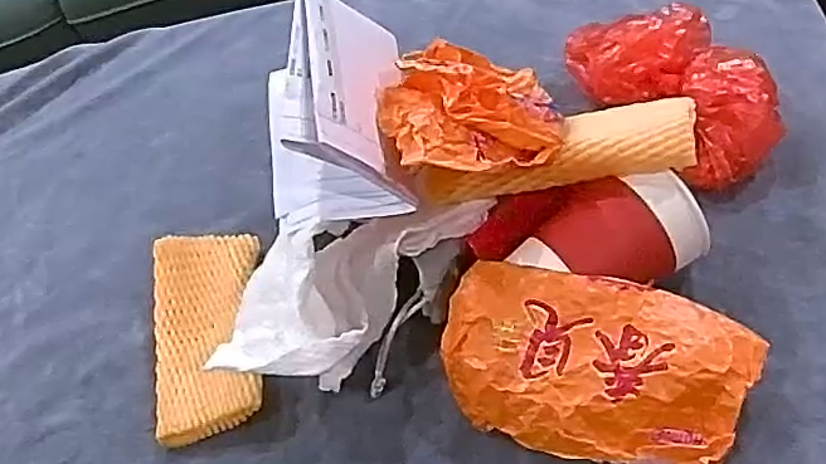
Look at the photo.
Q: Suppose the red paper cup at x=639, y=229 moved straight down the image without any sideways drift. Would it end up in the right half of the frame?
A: Yes
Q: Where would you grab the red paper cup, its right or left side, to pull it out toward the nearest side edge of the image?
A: Right
